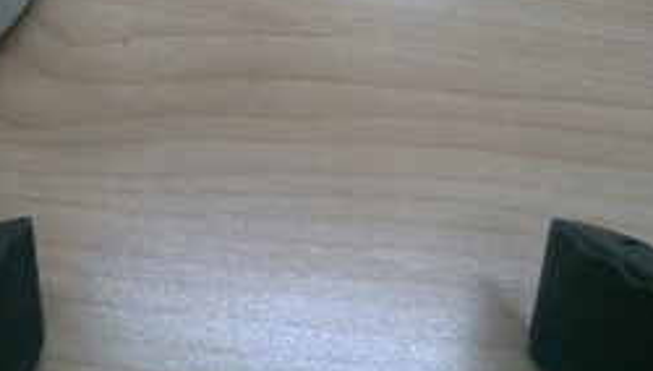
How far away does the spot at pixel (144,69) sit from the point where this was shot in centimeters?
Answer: 12.6
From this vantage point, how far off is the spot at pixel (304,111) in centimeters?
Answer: 12.6
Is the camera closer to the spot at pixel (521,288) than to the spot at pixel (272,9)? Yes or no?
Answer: yes
